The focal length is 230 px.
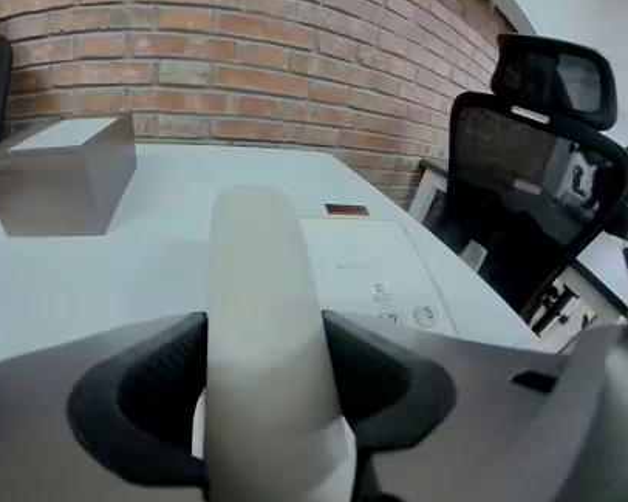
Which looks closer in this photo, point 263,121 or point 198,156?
point 198,156

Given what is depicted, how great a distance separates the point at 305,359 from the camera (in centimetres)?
10.9

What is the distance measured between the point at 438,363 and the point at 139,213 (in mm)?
299

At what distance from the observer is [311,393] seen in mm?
102

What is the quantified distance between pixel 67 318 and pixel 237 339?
0.146m

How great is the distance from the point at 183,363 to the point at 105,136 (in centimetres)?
25.4

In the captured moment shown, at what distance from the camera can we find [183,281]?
7.26 inches

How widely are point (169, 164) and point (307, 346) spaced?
0.393 m

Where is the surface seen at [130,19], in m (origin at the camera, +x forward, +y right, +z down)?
(0.219, -0.342, -0.445)

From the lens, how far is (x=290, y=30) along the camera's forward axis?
380 millimetres

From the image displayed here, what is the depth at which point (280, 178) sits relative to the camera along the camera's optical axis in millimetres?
398

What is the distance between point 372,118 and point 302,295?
682mm

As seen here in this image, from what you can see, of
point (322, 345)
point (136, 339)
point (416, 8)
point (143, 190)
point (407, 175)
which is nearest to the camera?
point (136, 339)

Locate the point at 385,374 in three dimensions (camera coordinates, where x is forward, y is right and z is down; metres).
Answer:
(0.081, 0.026, 0.043)

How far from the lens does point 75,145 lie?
122mm

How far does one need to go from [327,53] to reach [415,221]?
0.452 m

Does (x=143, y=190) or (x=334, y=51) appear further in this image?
(x=334, y=51)

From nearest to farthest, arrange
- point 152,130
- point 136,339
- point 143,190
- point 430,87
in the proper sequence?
point 136,339
point 143,190
point 152,130
point 430,87

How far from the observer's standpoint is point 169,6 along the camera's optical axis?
0.240 m

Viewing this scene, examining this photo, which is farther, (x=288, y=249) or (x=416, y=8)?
(x=416, y=8)

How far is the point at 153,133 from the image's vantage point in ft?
1.306

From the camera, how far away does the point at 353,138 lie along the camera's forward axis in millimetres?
649

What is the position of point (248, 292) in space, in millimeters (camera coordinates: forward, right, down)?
(112, -31, 21)
